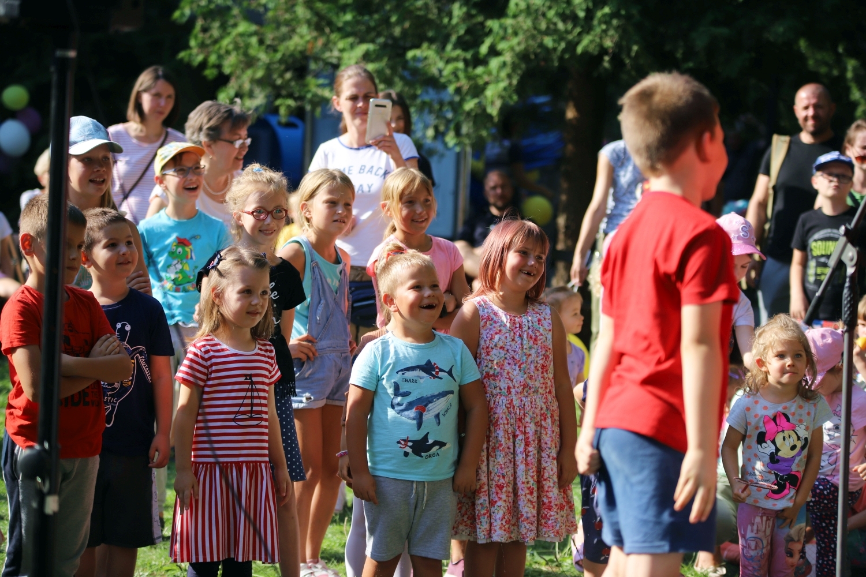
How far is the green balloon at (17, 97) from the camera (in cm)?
2056.2
